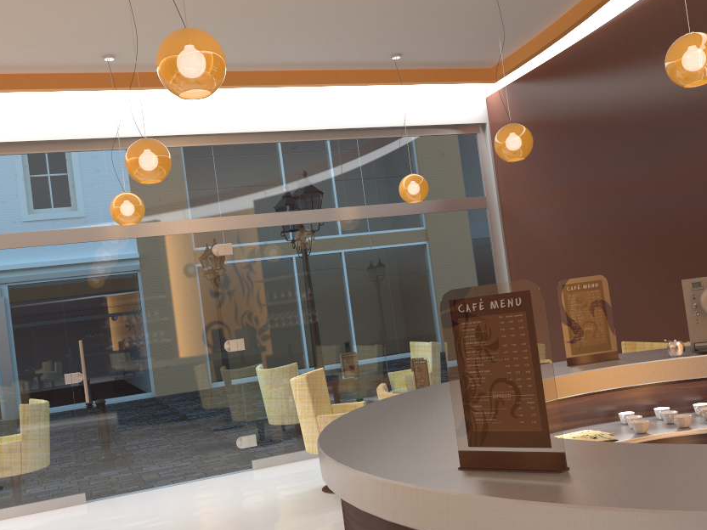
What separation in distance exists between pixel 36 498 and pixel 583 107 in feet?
21.0

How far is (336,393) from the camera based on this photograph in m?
8.08

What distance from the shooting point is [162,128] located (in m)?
7.63

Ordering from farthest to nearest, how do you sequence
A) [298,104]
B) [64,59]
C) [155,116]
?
1. [298,104]
2. [155,116]
3. [64,59]

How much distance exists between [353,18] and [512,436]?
18.1ft

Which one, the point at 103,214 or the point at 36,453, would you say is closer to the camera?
the point at 36,453

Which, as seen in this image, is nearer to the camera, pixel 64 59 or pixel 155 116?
pixel 64 59

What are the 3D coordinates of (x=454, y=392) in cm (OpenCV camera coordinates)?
(23, 30, 175)

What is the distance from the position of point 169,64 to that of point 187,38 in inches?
5.1

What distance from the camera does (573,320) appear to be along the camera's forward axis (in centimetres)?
364

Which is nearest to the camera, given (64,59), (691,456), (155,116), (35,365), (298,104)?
(691,456)

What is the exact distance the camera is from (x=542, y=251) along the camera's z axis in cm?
828

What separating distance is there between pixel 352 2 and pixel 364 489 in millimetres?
5183

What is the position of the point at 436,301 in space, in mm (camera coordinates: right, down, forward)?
(946, 424, 8633)

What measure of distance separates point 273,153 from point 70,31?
102 inches

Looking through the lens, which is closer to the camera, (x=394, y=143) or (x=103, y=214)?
(x=103, y=214)

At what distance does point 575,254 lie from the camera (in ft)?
25.4

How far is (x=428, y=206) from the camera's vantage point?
8705 mm

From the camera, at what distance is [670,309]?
653 cm

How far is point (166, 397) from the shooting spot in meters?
7.45

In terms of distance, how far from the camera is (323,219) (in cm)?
823

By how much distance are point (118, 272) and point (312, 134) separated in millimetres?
2555

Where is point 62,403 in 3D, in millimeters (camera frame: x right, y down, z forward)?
(-2778, 1326, 7091)
